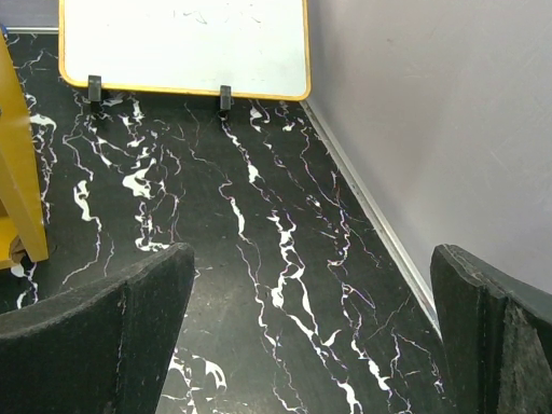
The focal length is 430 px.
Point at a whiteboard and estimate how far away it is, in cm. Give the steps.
Position in the image: (177, 16)
Edges: (59, 20), (306, 20)
Apparent size = 306 - 59 = 247 px
Real size: about 29.8 cm
Distance = focal length * real size / apparent size = 430 * 29.8 / 247 = 51.9 cm
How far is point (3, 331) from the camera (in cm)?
7.0
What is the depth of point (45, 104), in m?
0.48
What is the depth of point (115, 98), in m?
0.52
